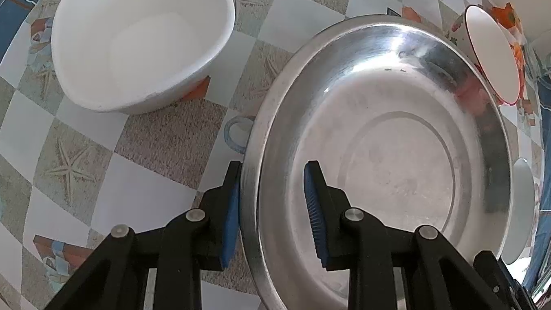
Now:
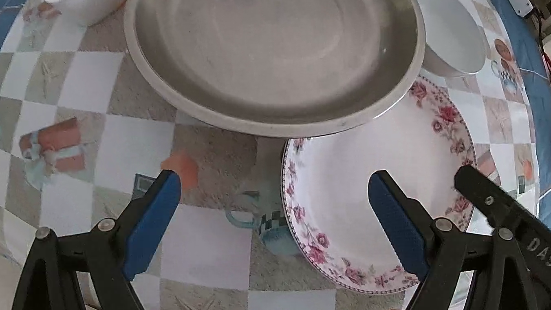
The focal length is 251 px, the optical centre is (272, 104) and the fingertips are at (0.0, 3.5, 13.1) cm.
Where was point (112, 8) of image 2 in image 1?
[176, 97]
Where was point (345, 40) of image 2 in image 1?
[444, 233]
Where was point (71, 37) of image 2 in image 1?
[104, 118]
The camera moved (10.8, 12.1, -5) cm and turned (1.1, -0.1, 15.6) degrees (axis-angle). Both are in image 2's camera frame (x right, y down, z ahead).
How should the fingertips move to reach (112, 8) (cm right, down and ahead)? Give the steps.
Same point in image 1: (176, 97)
Lens distortion: too large to triangulate
Estimated depth: about 21.5 cm
Right of the camera: about -17.3 cm
Down from the camera: about -10.3 cm
From the fingertips = (right, down, depth) - fingertips = (-17.3, -10.3, 21.5) - (0.0, 3.5, 13.1) = (-17.3, -13.8, 8.4) cm
Between the fingers? no
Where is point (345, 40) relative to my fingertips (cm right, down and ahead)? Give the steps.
Same point in image 1: (444, 233)
Lens distortion: too large to triangulate
Estimated depth: about 19.9 cm
Right of the camera: about 6.1 cm
Down from the camera: about -5.3 cm
From the fingertips = (right, down, depth) - fingertips = (6.1, -5.3, 19.9) - (0.0, 3.5, 13.1) = (6.1, -8.8, 6.8) cm
Between the fingers? no
